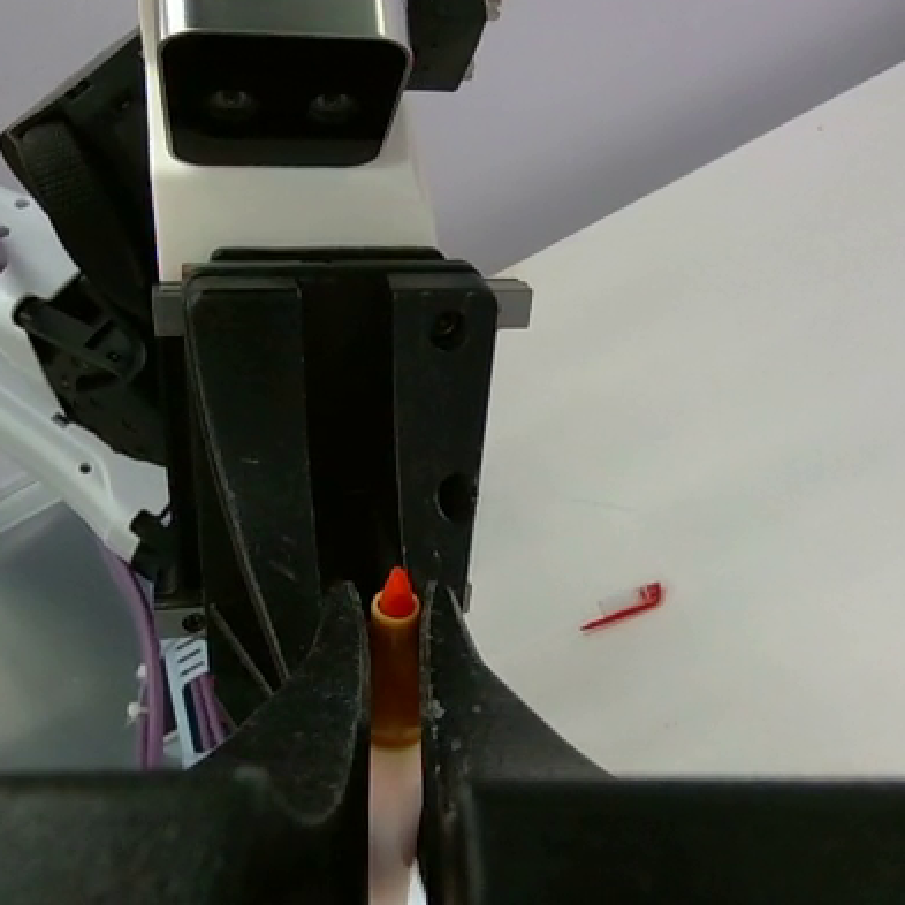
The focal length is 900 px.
Operator: please estimate depth for the orange cap at pixel <399, 602>
Robot: 131 millimeters.
